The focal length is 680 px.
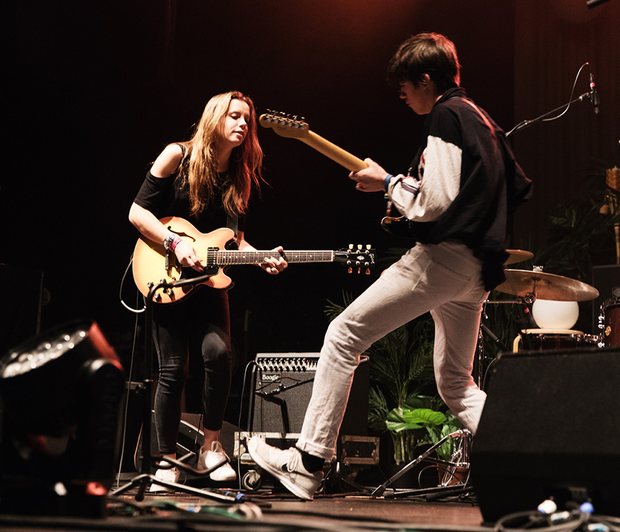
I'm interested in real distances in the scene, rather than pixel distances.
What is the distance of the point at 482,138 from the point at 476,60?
494 centimetres

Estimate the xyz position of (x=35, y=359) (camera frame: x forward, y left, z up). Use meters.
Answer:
(1.70, 0.68, -0.23)

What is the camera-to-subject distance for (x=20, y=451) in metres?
1.68

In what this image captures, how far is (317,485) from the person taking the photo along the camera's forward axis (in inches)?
103

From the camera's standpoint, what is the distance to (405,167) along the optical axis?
6512 mm

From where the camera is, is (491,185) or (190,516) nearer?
(190,516)

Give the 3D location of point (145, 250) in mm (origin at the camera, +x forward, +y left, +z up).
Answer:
(3684, 882, 83)

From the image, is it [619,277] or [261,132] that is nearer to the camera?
[619,277]

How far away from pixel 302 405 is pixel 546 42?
563cm

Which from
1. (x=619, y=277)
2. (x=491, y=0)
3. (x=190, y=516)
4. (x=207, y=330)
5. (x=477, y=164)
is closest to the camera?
(x=190, y=516)

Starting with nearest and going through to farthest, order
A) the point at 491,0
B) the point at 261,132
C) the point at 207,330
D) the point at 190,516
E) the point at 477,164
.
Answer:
the point at 190,516 → the point at 477,164 → the point at 207,330 → the point at 261,132 → the point at 491,0

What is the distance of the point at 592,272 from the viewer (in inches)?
211

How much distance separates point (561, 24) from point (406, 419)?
196 inches

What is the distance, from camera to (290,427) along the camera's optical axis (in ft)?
12.5

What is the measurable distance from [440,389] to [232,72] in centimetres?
393

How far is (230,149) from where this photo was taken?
3.77 meters

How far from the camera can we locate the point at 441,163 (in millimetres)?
2527

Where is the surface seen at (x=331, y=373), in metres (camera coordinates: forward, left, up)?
(2.62, -0.08, -0.41)

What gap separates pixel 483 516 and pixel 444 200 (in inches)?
43.3

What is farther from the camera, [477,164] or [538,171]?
[538,171]

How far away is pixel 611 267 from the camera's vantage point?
17.1 feet

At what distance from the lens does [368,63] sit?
6.48 m

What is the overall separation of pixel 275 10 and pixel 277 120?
10.7ft
